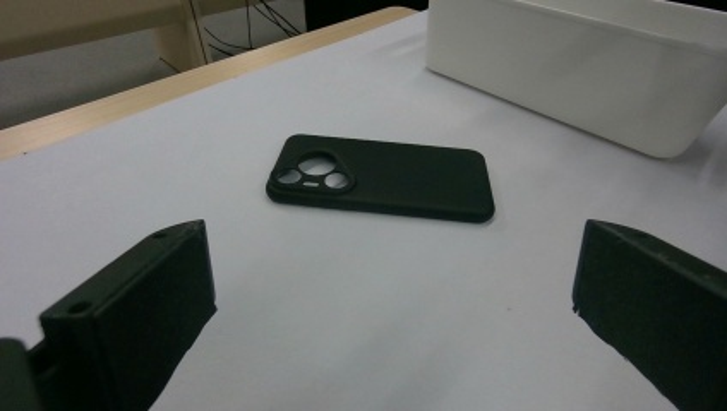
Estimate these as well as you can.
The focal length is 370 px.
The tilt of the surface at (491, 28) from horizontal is 88°.
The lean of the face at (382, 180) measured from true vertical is 89°.
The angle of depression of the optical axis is 45°.
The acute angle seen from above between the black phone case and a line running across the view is 5°.
